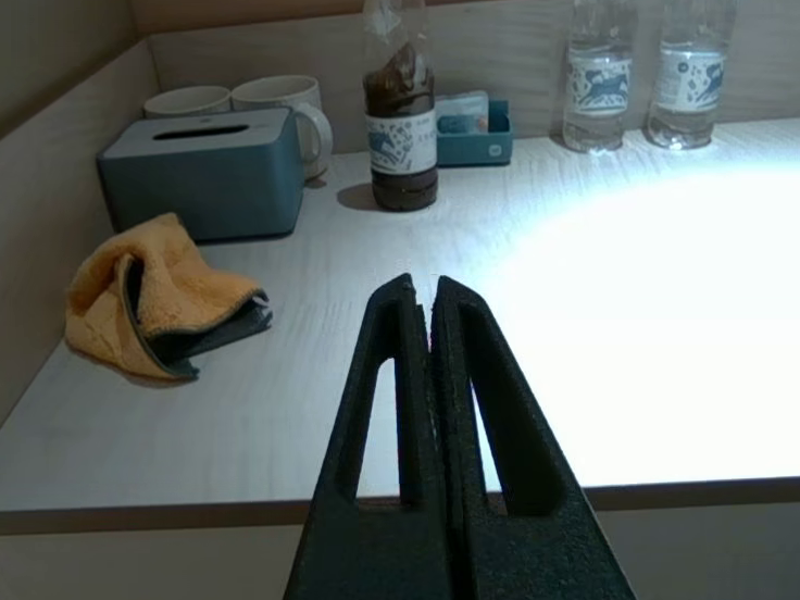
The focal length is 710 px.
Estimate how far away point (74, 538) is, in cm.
40.0
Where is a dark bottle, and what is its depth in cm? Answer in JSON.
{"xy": [399, 80], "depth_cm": 60.2}
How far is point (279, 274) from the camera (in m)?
0.590
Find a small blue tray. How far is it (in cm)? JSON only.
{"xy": [462, 148], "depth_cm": 73.1}
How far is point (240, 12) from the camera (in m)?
0.747
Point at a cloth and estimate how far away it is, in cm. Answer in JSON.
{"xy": [158, 309], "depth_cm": 47.9}
